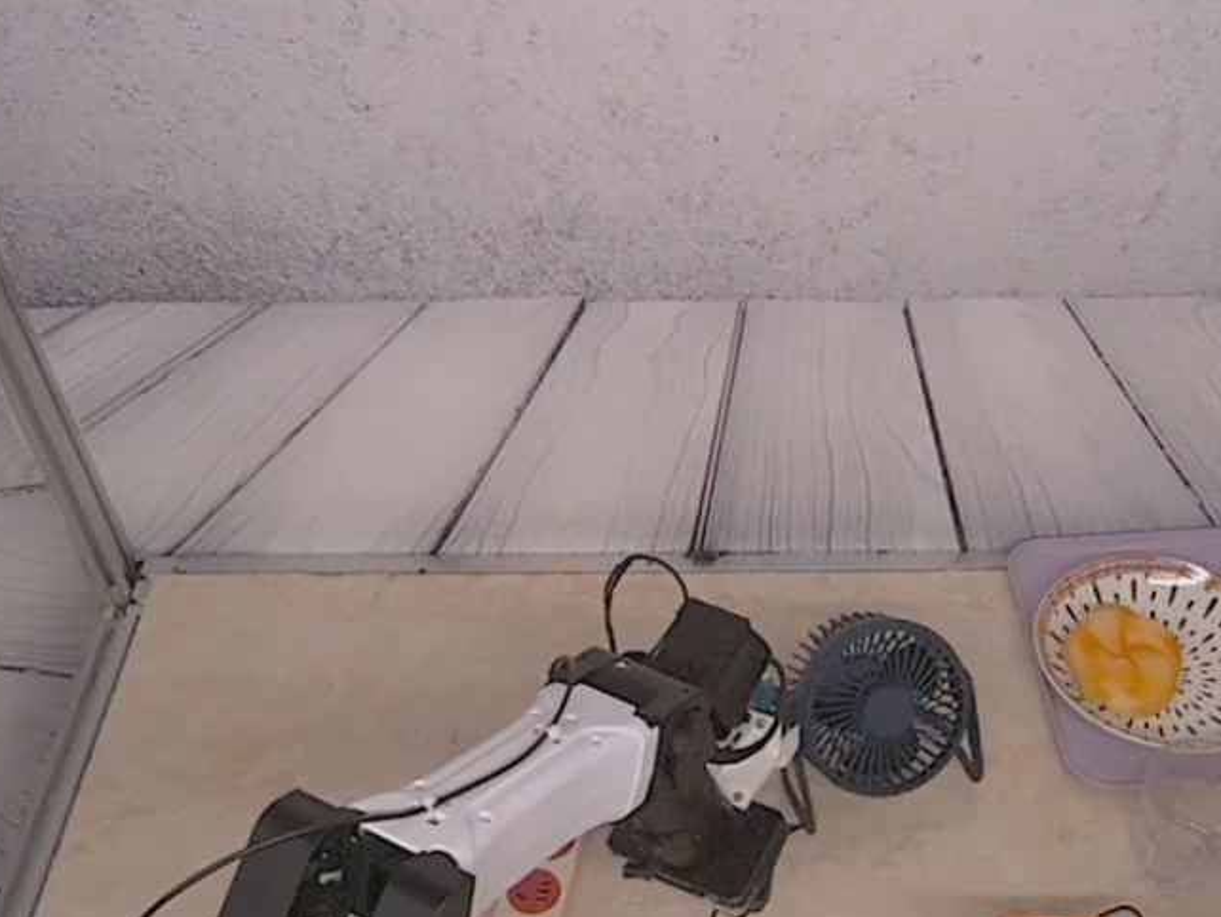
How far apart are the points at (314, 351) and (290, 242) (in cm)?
9.5
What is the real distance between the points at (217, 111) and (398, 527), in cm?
38.7
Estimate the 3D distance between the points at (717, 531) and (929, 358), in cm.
24.5
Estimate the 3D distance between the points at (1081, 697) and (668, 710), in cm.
48.7
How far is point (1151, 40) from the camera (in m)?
0.933
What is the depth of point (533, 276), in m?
1.063
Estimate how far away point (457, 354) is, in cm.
111.4
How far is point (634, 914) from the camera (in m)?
1.014
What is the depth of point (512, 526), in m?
1.246
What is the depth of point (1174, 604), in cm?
117.8
